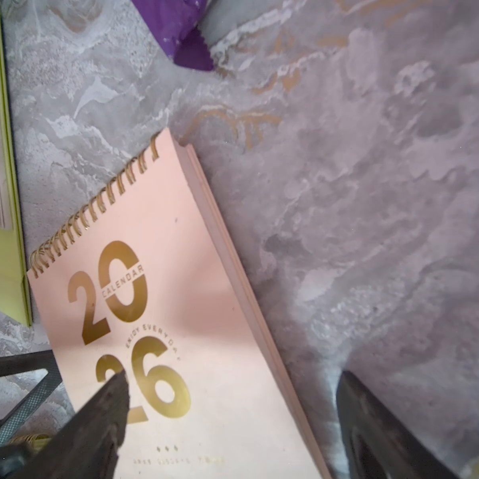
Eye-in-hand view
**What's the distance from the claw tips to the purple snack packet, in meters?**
approx 0.118 m

